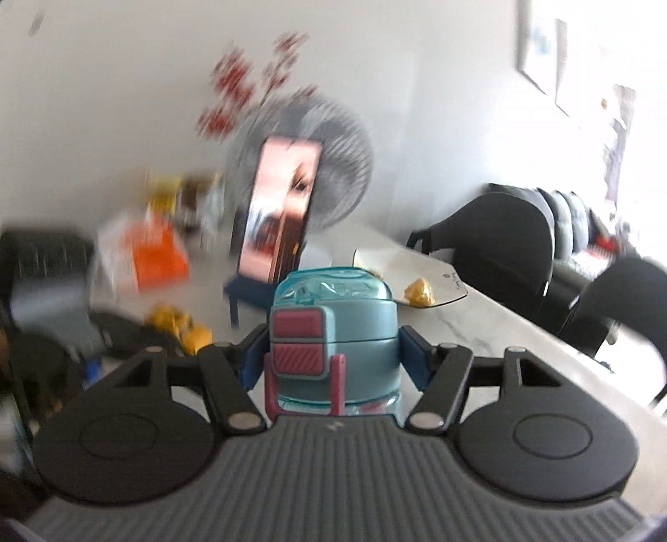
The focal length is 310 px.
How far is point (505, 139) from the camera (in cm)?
125.5
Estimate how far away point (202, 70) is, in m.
0.509
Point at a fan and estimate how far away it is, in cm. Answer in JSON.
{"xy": [313, 117], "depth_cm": 35.5}
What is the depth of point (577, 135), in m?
1.952
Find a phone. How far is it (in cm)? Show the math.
Position in the image: (276, 221)
Edges: (264, 282), (293, 140)
Size in pixels = √((293 - 264)² + (282 - 140)²) = 145 px
Real size ≈ 15.7 cm
Distance from the camera = focal length · real size / size in pixels = 310 · 15.7 / 145 = 33.6 cm
